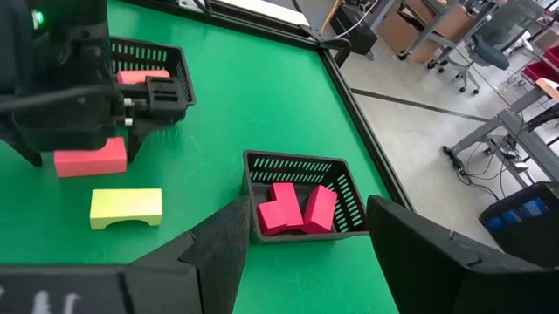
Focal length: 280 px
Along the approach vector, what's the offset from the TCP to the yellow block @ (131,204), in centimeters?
13.1 centimeters

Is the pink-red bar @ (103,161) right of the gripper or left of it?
Left

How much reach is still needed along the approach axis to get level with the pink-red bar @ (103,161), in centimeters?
16.3 centimeters

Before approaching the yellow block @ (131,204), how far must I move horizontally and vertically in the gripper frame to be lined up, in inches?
5.8 inches left, 2.9 inches down

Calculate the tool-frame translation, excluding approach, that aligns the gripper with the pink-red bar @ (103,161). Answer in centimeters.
18.7 centimeters left, 4.4 centimeters down

